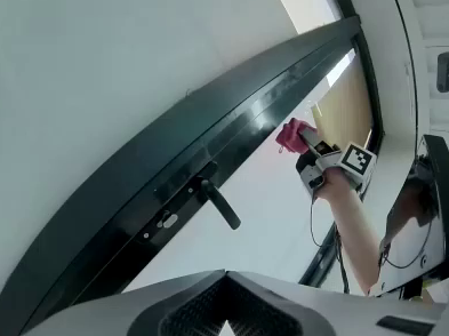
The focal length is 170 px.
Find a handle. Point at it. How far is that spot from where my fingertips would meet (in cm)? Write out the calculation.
Where the fingertips would meet: at (242, 259), depth ~ 11.0 cm
Handle: at (211, 192), depth ~ 25.5 cm
Forward = object depth - fingertip depth = 25.5 - 11.0 = 14.5 cm
Right of the fingertips ~ -3.6 cm
Down from the fingertips ~ -3.5 cm
Straight-line distance = sqrt(forward**2 + right**2 + down**2) = sqrt(14.5**2 + (-3.6)**2 + (-3.5)**2) = 15.3 cm
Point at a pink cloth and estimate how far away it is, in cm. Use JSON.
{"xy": [290, 140], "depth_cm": 39.9}
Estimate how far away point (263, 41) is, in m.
0.313
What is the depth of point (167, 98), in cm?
23.5
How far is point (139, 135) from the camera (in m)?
0.181
